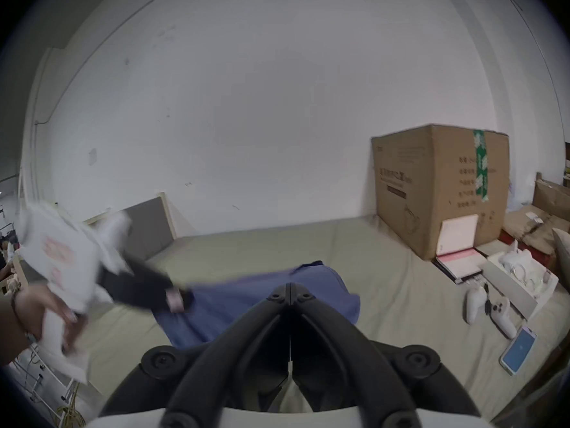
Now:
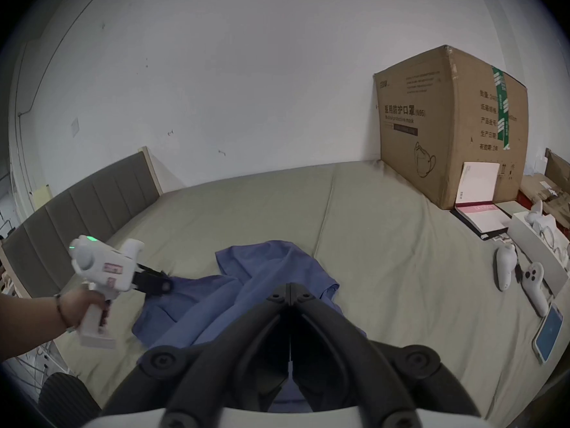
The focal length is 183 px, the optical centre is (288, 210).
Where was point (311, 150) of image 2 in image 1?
[315, 208]
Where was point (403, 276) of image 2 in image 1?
[384, 319]
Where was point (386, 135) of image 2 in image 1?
[381, 194]
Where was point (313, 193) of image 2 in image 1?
[317, 251]
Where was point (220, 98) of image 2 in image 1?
[235, 158]
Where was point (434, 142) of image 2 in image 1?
[418, 205]
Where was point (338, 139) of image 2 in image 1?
[338, 198]
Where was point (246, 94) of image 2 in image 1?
[258, 157]
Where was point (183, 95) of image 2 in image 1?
[201, 150]
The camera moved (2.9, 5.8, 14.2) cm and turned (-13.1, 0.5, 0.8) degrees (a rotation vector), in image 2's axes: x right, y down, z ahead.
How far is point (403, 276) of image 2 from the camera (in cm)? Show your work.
Match in image 1: (384, 319)
Lens distortion: too large to triangulate
Estimated depth ~ 28.9 cm
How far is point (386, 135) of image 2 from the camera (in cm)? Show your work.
Match in image 1: (381, 194)
Lens distortion: too large to triangulate
Estimated depth ~ 82.7 cm
